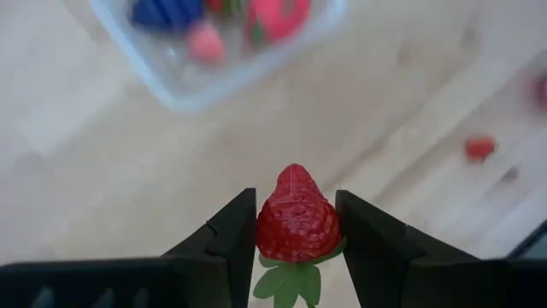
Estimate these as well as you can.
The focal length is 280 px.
Which direction word would mislead someone about where the pink fruit near x=203, y=41 is relative to the red toy strawberry near x=299, y=236, left or right?
(A) right
(B) left
(A) right

Which is nearer the right edge of the frame, the pink fruit near x=203, y=41 or the red toy strawberry near x=299, y=236?
(A) the pink fruit
(B) the red toy strawberry
(B) the red toy strawberry

